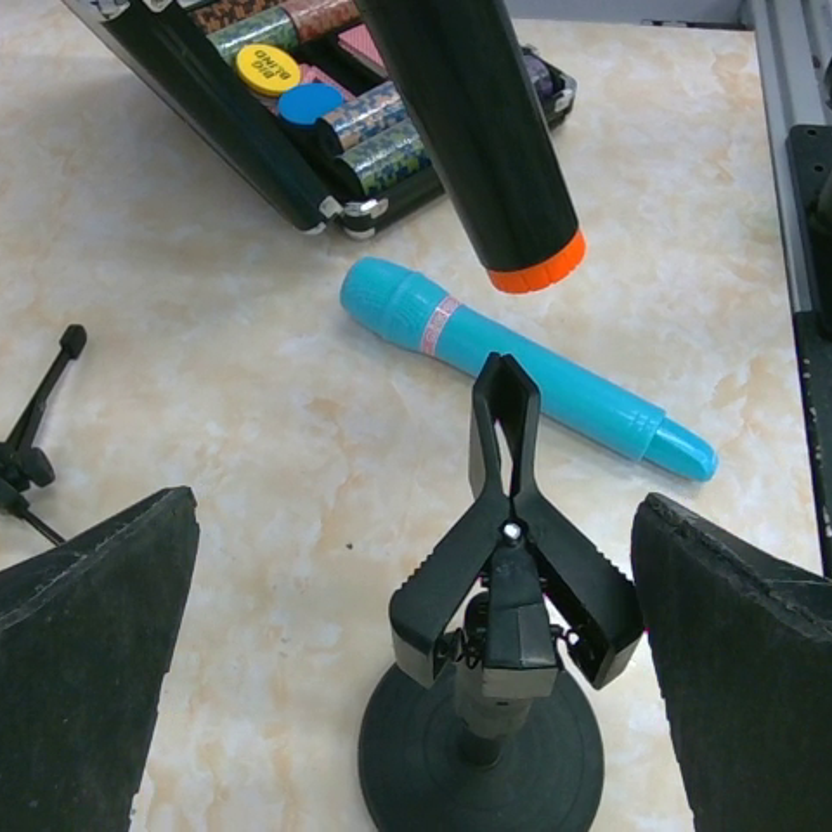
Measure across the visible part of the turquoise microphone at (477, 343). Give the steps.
True size ≈ 23.5 cm
Edges: (345, 277), (716, 463)
Size in the image = sqrt((716 - 345)^2 + (463 - 277)^2) = 415 px
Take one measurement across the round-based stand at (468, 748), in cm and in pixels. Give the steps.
True size ≈ 10.9 cm
Edges: (359, 748), (602, 748)
Size in the image = 602 - 359 = 243 px
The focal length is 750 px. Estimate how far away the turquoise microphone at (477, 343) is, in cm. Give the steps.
Distance from the camera = focal length * true size / size in the image = 750 * 23.5 / 415 = 42.5 cm
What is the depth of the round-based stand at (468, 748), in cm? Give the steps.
Distance from the camera = focal length * true size / size in the image = 750 * 10.9 / 243 = 33.6 cm
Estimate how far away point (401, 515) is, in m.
0.408
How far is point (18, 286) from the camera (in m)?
0.513
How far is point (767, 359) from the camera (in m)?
0.453
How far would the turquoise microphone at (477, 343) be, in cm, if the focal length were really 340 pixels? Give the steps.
Distance from the camera = focal length * true size / size in the image = 340 * 23.5 / 415 = 19.3 cm
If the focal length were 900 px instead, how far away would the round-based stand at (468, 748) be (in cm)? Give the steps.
Distance from the camera = focal length * true size / size in the image = 900 * 10.9 / 243 = 40.4 cm
